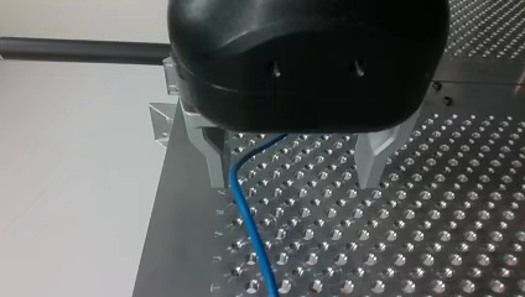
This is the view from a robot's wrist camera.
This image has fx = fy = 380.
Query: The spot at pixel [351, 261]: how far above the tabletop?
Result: 0 mm.
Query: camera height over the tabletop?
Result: 218 mm.
